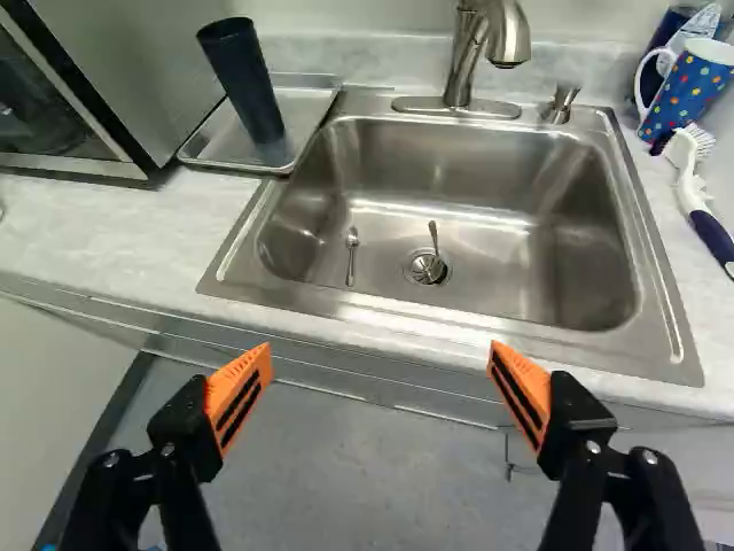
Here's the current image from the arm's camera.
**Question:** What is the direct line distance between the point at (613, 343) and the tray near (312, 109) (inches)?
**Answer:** ~26.3 in

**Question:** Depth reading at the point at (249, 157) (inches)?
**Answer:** Around 20.3 in.

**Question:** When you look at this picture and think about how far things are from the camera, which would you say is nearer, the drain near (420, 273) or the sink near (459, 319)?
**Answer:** That would be the sink.

